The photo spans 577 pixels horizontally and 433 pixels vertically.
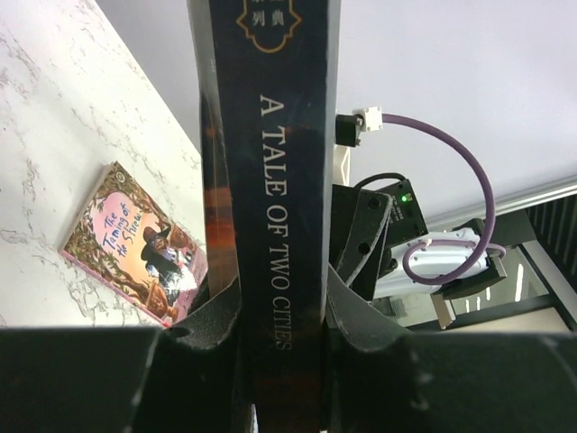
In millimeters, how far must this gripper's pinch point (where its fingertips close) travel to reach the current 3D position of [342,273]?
78

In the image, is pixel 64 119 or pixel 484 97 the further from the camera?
pixel 484 97

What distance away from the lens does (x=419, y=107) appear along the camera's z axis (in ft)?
2.265

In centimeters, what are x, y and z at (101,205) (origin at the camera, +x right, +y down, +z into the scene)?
(-20.3, -1.3, 37.0)

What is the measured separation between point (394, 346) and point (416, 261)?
0.422m

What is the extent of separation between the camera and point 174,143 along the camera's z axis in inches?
22.74

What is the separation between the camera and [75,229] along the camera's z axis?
333 mm

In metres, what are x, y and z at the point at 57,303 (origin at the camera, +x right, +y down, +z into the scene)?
(-0.203, 0.074, 0.300)

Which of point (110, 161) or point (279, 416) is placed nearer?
point (279, 416)

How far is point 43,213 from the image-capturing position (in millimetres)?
314

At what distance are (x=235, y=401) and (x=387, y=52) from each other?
0.658 metres

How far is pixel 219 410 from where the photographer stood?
0.066 m

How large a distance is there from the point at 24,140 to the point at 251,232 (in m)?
0.347

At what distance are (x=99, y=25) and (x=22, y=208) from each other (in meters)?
0.318

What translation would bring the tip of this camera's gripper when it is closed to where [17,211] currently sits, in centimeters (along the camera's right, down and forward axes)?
(-22.8, -2.4, 14.1)

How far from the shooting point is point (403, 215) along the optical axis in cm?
31.7

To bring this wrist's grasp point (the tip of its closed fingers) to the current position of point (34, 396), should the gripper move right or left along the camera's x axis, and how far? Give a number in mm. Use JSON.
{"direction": "left", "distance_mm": 21}

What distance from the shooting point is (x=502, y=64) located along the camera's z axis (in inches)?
25.14

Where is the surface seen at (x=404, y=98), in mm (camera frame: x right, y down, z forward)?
(213, -229, 677)

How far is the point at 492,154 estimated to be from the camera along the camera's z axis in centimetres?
77.8

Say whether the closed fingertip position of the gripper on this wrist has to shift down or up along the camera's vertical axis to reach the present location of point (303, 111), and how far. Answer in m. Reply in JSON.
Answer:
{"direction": "up", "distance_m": 0.037}

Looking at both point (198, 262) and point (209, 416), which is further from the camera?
point (198, 262)

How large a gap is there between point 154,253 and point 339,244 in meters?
0.272

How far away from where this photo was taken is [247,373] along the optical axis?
92 mm

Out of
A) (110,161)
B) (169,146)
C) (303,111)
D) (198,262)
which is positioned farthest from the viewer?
(169,146)

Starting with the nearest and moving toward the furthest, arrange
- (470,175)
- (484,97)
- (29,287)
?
(29,287), (484,97), (470,175)

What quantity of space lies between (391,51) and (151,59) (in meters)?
0.416
